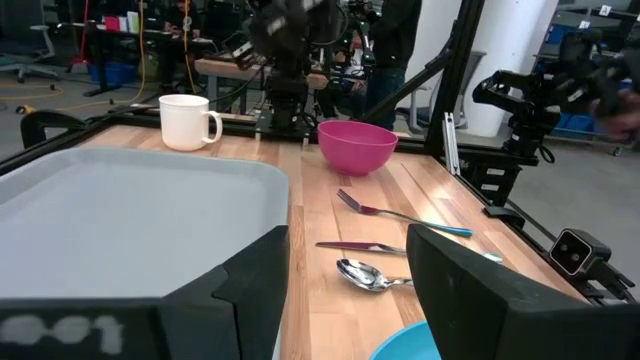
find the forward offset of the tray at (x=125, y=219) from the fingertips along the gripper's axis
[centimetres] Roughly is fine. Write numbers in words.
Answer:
Twenty-five centimetres.
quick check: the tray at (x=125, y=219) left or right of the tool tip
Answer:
Left.
